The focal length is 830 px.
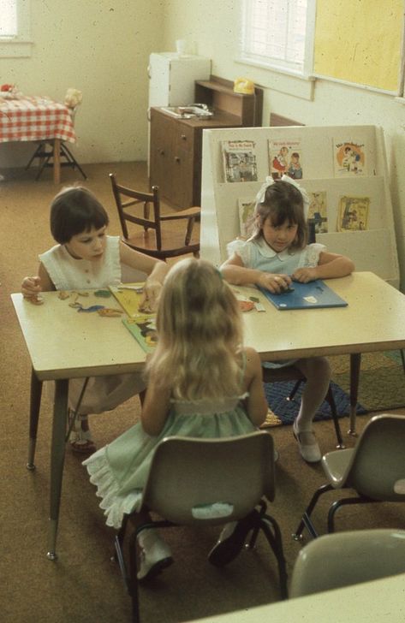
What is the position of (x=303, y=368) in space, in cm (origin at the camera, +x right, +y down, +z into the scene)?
(34, 19, 279)

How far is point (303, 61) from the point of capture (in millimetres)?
5246

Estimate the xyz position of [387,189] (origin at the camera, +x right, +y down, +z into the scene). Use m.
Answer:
(0.97, -0.64, 4.36)

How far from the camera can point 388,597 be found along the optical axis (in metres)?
1.35

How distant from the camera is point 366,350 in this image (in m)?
2.32

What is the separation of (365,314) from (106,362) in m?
0.85

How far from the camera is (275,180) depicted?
2926 millimetres

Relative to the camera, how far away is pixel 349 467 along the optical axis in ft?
6.79

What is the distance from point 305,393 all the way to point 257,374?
880mm

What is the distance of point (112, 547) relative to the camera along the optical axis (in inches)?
96.9

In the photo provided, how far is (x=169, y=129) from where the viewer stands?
6.30 meters

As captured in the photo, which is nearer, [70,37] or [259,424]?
[259,424]

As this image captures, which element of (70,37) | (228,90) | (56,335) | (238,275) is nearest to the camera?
(56,335)

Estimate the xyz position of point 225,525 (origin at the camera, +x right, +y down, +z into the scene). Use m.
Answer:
(0.06, 0.60, 2.32)

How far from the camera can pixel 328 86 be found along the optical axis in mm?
4922

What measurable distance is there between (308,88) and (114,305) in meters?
3.09

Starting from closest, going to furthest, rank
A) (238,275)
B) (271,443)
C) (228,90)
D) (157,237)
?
(271,443) → (238,275) → (157,237) → (228,90)

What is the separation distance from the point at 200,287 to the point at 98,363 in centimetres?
37

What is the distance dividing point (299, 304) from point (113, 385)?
65 centimetres

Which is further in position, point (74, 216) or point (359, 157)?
point (359, 157)

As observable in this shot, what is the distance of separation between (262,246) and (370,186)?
166 cm

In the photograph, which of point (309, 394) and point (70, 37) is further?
point (70, 37)

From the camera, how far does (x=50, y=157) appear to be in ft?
24.4
